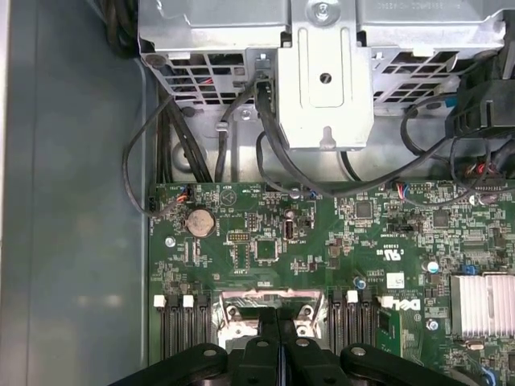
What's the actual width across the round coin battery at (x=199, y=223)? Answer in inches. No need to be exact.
About 1 in.
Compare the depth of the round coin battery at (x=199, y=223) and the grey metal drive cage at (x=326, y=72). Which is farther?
The round coin battery.
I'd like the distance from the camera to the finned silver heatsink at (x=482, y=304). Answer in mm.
About 226 mm.
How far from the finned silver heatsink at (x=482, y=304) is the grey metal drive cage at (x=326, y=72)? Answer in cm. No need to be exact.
About 20 cm.
